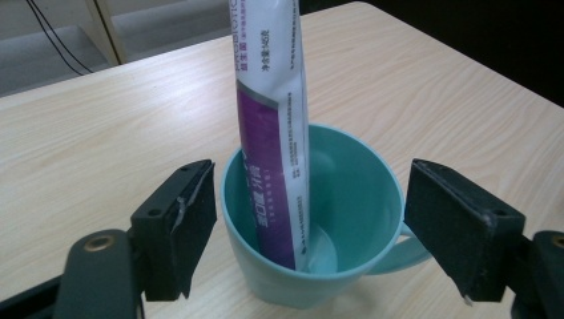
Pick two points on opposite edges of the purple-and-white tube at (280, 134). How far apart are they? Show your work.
True size ~ 3.3 cm
Endpoints: (241, 137), (307, 132)
Size in the image = sqrt((307 - 241)**2 + (137 - 132)**2) = 66 px
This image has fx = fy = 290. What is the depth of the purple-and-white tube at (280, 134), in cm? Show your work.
Distance = focal length * true size / size in the image = 290 * 3.3 / 66 = 14.5 cm
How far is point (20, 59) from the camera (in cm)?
125.7
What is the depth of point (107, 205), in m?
0.229
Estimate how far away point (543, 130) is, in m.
0.338
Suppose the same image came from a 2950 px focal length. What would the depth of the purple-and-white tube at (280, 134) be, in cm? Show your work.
Distance = focal length * true size / size in the image = 2950 * 3.3 / 66 = 147.5 cm
